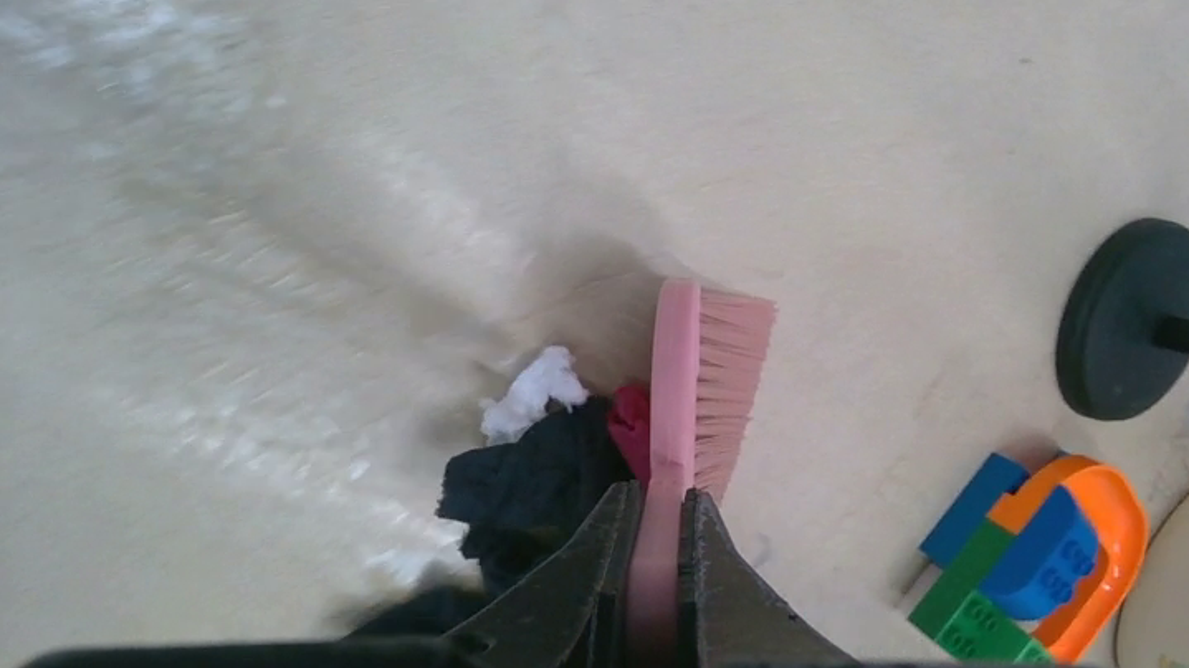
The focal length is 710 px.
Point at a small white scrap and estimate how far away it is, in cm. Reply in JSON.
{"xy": [549, 381], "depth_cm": 23.4}
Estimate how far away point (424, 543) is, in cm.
23.9
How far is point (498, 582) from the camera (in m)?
0.24
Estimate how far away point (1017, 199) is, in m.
0.32
